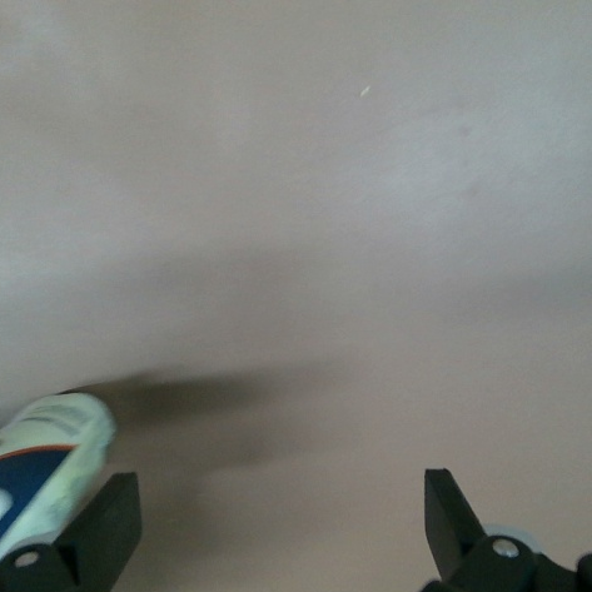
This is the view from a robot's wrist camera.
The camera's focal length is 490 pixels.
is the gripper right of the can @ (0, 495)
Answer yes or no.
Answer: Yes.
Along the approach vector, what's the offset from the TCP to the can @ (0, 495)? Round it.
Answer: Around 3 inches.
